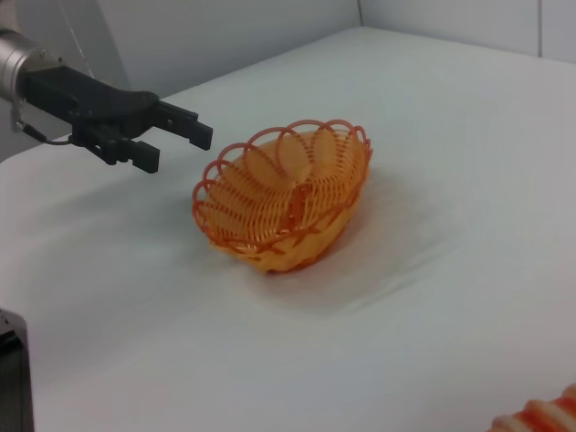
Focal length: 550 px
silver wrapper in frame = no
basket visible = yes
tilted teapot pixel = not visible
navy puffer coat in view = no
